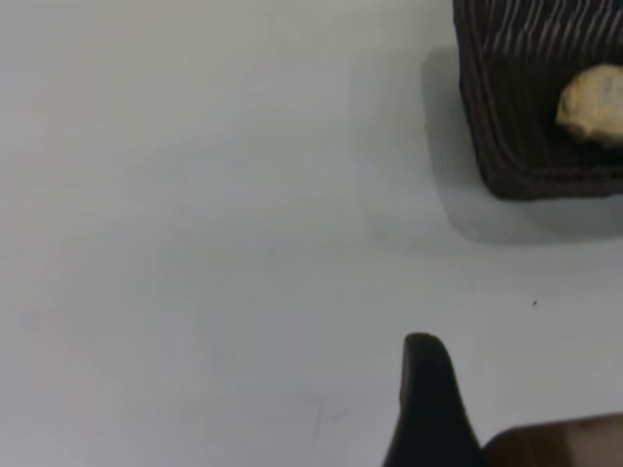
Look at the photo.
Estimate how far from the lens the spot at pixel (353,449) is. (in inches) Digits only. 16.8
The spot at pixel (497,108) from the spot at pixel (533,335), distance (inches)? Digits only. 7.8
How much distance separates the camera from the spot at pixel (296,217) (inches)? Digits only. 19.6
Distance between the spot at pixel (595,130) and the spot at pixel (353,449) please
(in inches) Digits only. 12.2
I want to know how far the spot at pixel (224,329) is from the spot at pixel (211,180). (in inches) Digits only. 5.2
